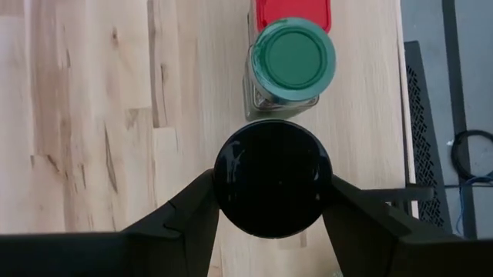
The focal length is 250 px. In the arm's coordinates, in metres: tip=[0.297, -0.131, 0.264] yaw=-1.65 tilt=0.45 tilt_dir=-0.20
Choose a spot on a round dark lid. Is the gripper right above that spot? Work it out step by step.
Round dark lid: at (272, 178)
Spot straight below the gripper: (271, 183)
Gap right in the picture ≈ -0.002 m
Gap up in the picture ≈ 0.004 m
Picture right, in the arm's axes = (cos(yaw), sin(yaw)) = (cos(-1.65), sin(-1.65)) = (-0.079, -0.997)
Picture up, in the arm's axes = (-sin(yaw), cos(yaw)) = (0.997, -0.079)
Move = gap right × picture right + gap up × picture up = -0.002 × (-0.079, -0.997) + 0.004 × (0.997, -0.079) = (0.004, 0.002) m
Target = tip + move = (0.297, -0.131) + (0.004, 0.002) = (0.301, -0.129) m
Length of the move = √(0.004² + 0.002²) = 0.004 m
Lined up (within 0.02 m)? 0.004 < 0.02, so yes
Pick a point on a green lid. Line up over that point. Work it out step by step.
Green lid: at (293, 57)
Spot straight below the gripper: (271, 183)
Gap right in the picture ≈ 0.015 m
Gap up in the picture ≈ 0.064 m
Picture right, in the arm's axes = (cos(yaw), sin(yaw)) = (cos(-1.65), sin(-1.65)) = (-0.079, -0.997)
Picture up, in the arm's axes = (-sin(yaw), cos(yaw)) = (0.997, -0.079)
Move = gap right × picture right + gap up × picture up = 0.015 × (-0.079, -0.997) + 0.064 × (0.997, -0.079) = (0.063, -0.020) m
Target = tip + move = (0.297, -0.131) + (0.063, -0.020) = (0.360, -0.151) m
Length of the move = √(0.063² + (-0.020)²) = 0.066 m
Lined up to begin with (within 0.02 m)? 0.066 ≥ 0.02, so no
